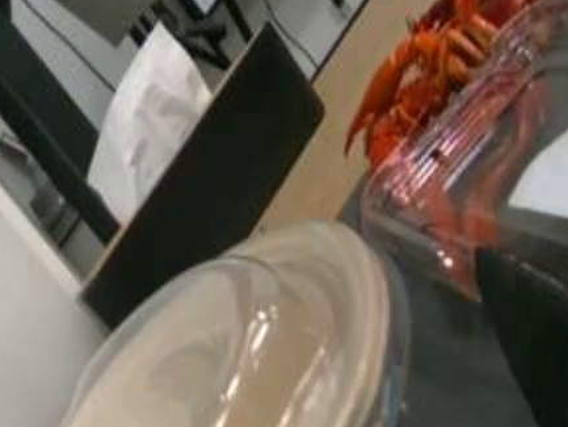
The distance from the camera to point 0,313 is 50.1 cm.
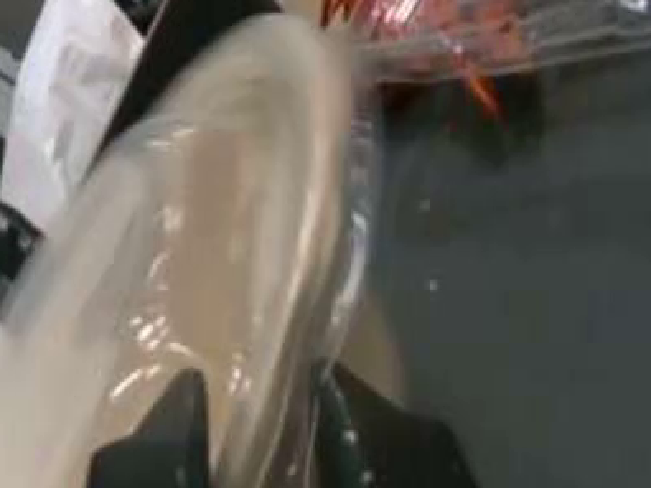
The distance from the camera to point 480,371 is 18.3 cm.
